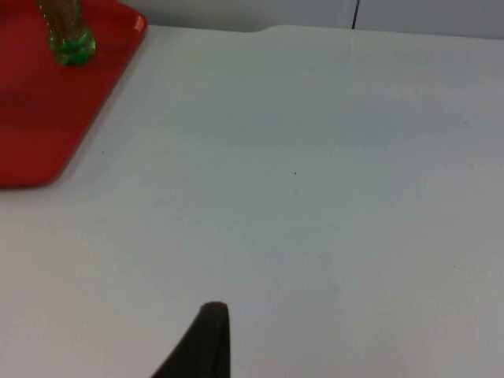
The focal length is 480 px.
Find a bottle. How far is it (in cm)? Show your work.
Pixel: (71, 41)
Edge pixels: (47, 35), (86, 24)
Span in the image = sqrt((86 - 47)**2 + (35 - 24)**2) = 41 px
Physical span ~ 5.1 cm
Distance from the camera = focal length * physical span / span in the image = 480 * 5.1 / 41 = 59.7 cm
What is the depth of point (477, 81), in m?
0.650
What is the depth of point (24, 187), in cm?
51.2
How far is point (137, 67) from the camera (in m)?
0.658
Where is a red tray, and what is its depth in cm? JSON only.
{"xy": [51, 102], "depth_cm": 60.0}
